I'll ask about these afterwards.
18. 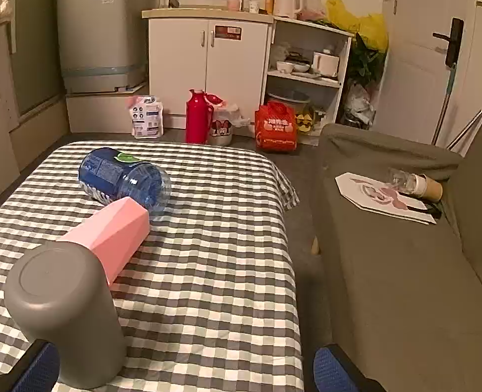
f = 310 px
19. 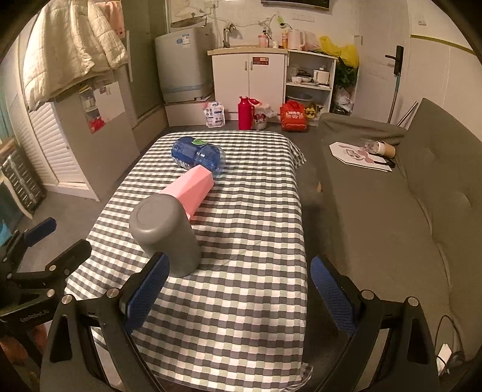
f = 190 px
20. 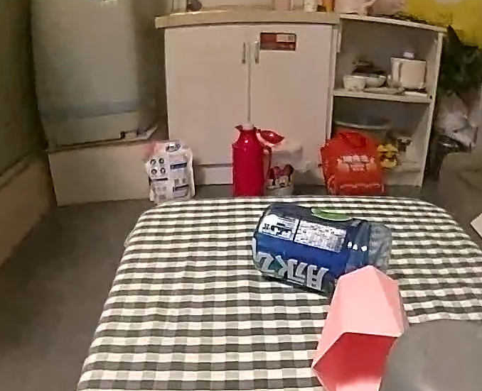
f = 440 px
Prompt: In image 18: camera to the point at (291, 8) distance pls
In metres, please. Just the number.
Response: 1.636

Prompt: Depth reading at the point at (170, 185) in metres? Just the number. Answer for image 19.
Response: 0.283

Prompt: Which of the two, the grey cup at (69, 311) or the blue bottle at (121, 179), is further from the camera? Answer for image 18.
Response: blue bottle

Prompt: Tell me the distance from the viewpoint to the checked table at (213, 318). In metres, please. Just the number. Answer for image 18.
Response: 0.255

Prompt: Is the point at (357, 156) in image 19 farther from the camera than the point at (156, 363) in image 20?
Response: yes

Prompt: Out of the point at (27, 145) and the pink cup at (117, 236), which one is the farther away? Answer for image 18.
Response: point at (27, 145)

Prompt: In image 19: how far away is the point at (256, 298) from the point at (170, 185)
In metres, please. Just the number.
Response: 0.210

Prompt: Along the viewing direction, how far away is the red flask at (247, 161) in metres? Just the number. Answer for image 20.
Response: 1.618

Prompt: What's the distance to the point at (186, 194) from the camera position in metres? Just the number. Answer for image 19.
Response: 0.271

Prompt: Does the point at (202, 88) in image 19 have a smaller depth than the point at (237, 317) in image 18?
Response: no

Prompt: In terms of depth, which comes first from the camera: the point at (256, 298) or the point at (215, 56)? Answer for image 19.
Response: point at (256, 298)

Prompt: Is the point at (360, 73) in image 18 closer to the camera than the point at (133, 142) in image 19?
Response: no

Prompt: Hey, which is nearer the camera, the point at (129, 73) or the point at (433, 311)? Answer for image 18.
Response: point at (433, 311)

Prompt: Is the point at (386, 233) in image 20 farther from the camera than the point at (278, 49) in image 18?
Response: no

